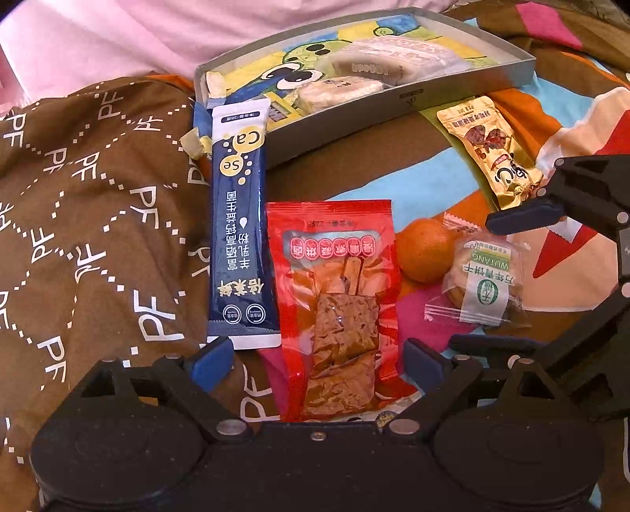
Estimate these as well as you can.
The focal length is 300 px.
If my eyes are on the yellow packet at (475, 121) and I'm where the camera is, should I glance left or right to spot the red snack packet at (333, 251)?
left
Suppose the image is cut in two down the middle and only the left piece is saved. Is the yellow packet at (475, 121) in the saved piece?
no
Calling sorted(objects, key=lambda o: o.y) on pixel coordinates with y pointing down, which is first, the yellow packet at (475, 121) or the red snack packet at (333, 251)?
the yellow packet
